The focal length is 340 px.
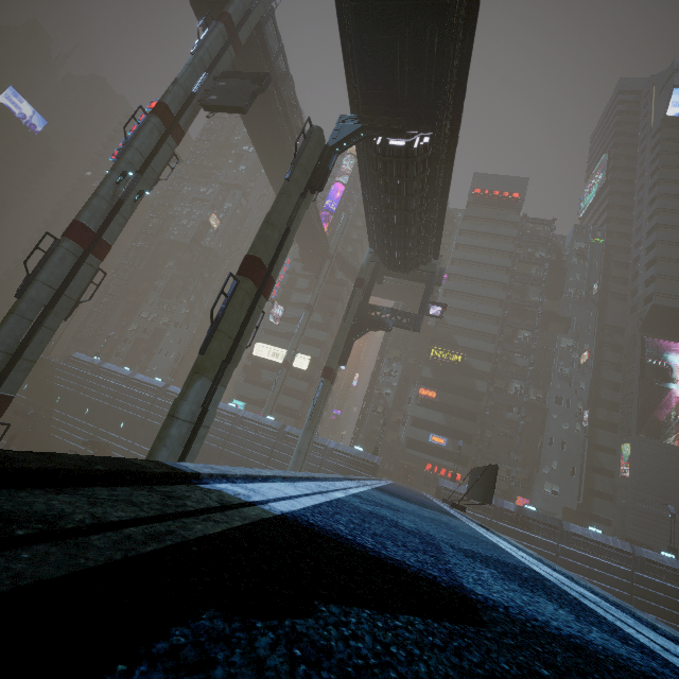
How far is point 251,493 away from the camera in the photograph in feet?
9.52

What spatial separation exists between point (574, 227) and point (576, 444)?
119ft

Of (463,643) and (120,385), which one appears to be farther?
(120,385)

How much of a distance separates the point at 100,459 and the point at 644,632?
4.63m

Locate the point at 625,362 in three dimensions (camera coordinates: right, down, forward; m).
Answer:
(41.64, 3.32, 49.44)

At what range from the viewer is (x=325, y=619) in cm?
118

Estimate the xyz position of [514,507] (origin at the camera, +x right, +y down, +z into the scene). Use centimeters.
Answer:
(1754, 1690, 3412)

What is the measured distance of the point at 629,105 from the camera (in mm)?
67500

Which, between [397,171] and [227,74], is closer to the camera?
[397,171]

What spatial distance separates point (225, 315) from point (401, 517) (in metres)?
10.8

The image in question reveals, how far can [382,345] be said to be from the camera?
5562 centimetres

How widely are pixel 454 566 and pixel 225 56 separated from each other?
31220 mm

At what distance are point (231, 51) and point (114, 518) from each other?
31679mm

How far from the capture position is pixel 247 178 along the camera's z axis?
255 feet

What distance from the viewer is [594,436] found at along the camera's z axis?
46.9m

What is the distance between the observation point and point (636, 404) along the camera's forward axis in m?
44.9

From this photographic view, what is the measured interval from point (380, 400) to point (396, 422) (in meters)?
4.10

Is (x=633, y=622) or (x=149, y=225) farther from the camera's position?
(x=149, y=225)

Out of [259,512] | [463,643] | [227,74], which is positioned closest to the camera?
[463,643]

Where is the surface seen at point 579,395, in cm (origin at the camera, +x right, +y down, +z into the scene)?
(3386, 785, 4784)

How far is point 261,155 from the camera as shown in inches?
1558

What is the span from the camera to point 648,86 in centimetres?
6575

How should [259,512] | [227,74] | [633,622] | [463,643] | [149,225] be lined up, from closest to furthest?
1. [463,643]
2. [259,512]
3. [633,622]
4. [227,74]
5. [149,225]
